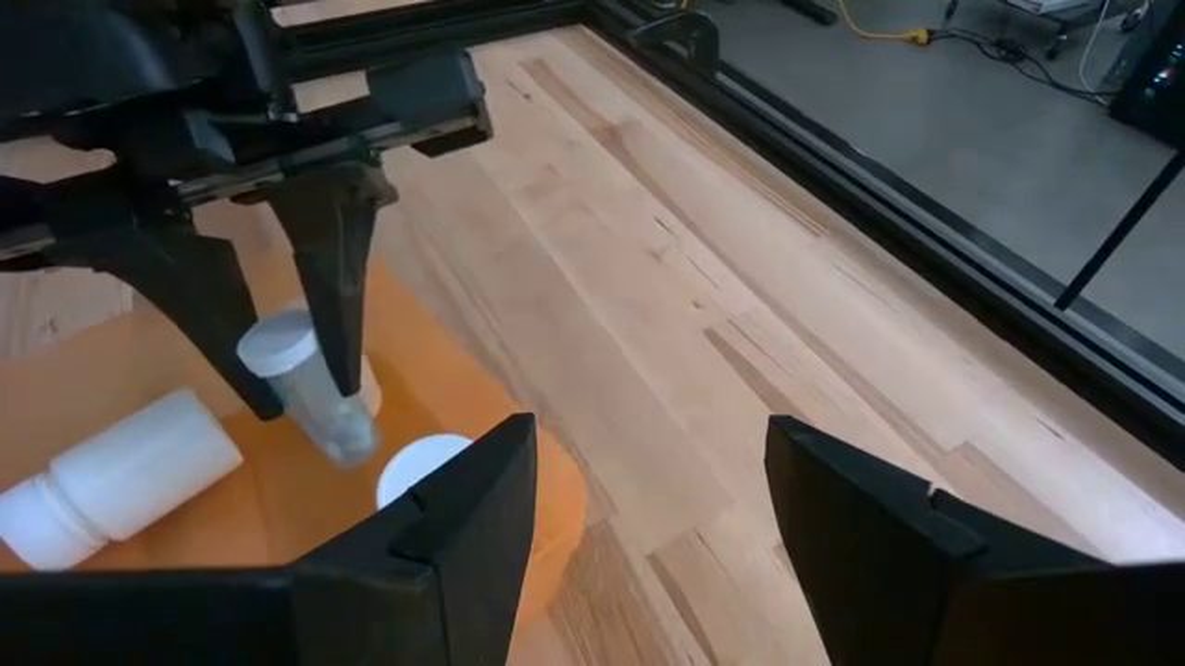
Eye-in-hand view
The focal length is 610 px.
Prompt: Determine whether the white cap located at (x=278, y=343) is narrower than 10 mm. True or false?
Response: False.

Prompt: The white cap located at (x=278, y=343) is how far from the camera? (in mm)
Response: 199 mm.

